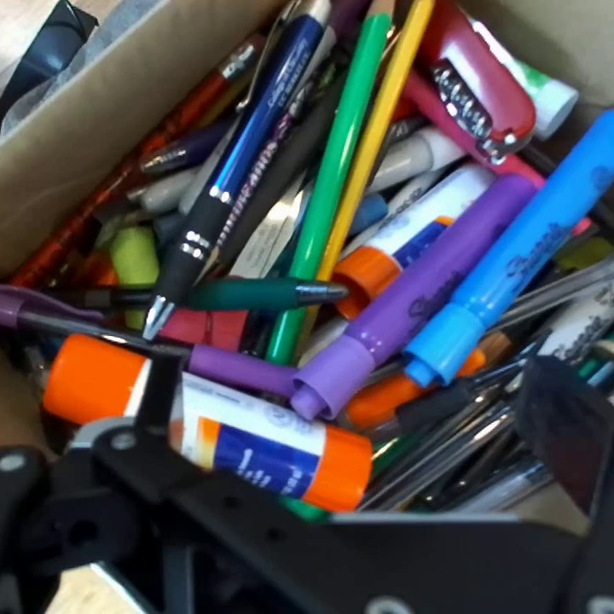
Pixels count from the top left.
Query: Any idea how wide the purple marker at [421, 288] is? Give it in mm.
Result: Around 17 millimetres, I'd say.
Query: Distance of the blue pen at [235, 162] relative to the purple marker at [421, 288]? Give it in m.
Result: It's about 0.074 metres.
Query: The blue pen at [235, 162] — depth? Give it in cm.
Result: About 20.6 centimetres.
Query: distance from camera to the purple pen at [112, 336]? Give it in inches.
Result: Around 8.2 inches.
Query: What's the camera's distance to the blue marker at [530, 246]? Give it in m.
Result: That's 0.207 metres.
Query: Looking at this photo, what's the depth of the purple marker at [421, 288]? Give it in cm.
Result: Somewhere near 20.7 centimetres.
